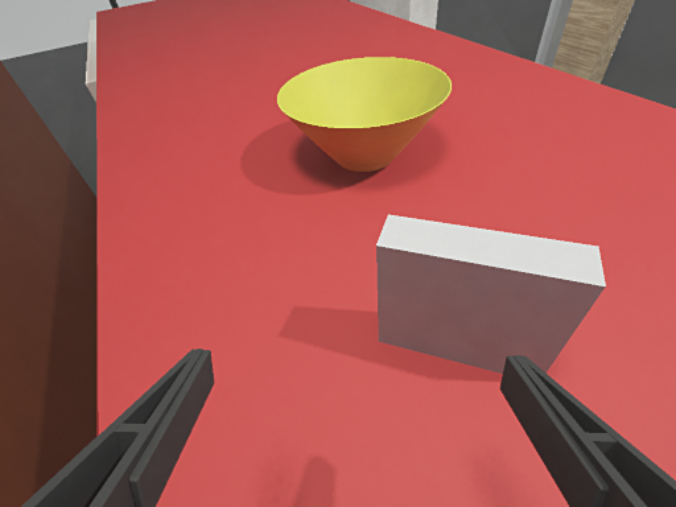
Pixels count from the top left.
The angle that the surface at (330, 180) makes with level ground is 0°.
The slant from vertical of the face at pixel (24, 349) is 0°.
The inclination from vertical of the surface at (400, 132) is 33°.
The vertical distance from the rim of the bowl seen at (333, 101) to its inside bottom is 0.065 m.
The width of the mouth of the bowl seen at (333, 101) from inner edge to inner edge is 0.153 m.
